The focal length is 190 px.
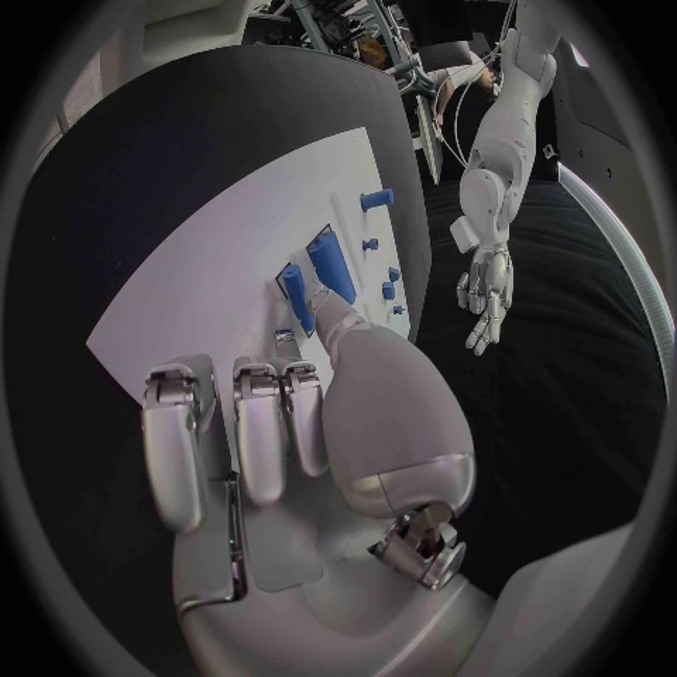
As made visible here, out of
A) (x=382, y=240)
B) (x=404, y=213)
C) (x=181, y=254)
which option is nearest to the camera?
(x=181, y=254)

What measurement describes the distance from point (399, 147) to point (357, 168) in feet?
0.973

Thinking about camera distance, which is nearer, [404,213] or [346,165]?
[346,165]

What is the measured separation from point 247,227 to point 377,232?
0.704 ft

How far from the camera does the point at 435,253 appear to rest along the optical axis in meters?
1.205

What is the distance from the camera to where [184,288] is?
97mm

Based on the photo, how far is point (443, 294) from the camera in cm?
96.4

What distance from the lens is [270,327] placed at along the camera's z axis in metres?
0.151

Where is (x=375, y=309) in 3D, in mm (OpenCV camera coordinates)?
(67, -36, 294)

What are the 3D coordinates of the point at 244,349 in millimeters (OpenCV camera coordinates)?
(-68, 7, 135)

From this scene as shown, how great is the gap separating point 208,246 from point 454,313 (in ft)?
3.423

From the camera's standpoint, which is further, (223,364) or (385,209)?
(385,209)

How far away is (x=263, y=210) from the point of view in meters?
0.135

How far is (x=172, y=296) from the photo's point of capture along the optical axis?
0.091 metres

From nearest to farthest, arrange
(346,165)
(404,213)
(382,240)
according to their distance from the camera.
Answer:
(346,165) < (382,240) < (404,213)

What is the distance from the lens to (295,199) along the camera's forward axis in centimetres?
15.7

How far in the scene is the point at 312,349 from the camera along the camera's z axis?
0.625 ft

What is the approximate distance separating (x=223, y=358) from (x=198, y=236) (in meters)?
0.071

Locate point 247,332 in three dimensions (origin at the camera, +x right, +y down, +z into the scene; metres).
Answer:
(-0.066, -0.004, 0.135)

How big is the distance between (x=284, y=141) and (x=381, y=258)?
0.678ft

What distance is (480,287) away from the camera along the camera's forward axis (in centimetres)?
29.3

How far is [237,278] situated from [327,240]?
7.9cm

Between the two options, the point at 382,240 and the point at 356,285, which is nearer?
the point at 356,285
